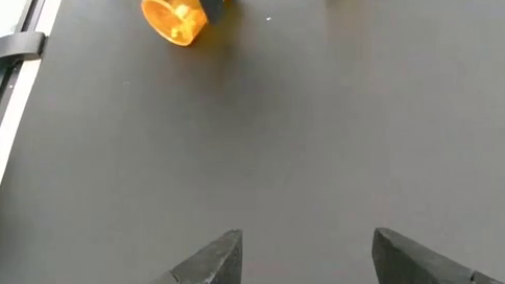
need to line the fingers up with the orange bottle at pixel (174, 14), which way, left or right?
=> left
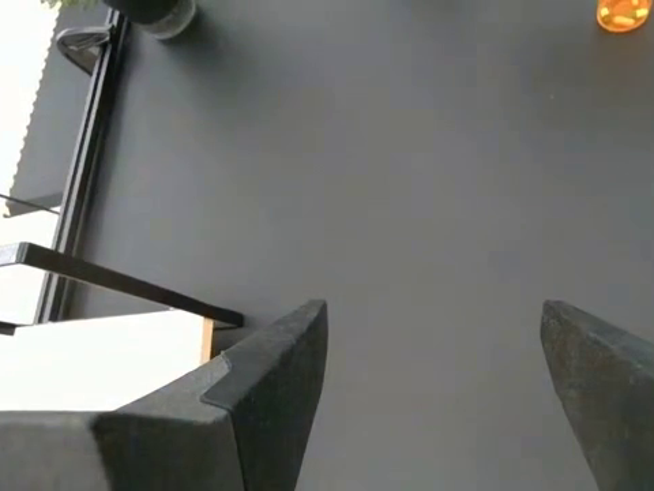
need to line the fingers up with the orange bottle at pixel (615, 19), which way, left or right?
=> right
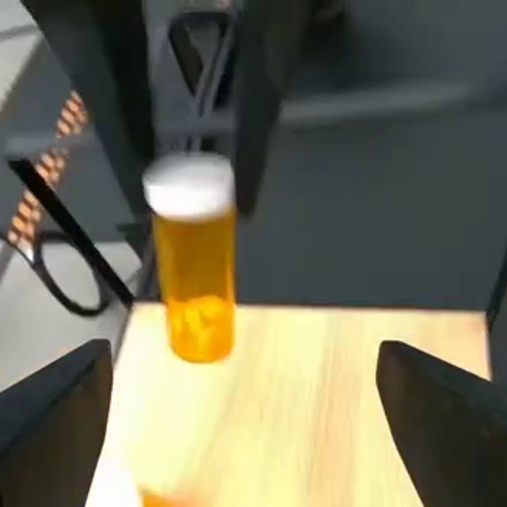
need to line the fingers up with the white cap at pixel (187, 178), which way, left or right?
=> left
